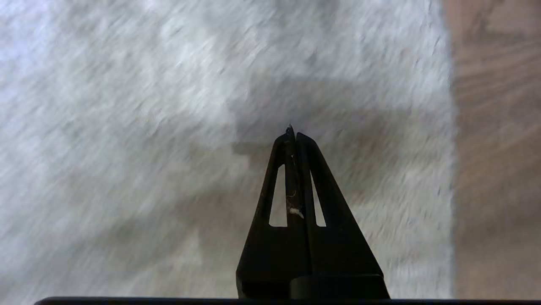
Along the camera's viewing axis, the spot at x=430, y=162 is 18.6cm out.
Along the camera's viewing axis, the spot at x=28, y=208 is 12.7cm out.
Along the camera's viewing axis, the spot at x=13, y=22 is 11.2cm out.
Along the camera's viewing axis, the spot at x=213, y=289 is 16.2cm out.
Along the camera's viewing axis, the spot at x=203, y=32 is 12.7cm out.
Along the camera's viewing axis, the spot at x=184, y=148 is 13.9cm out.
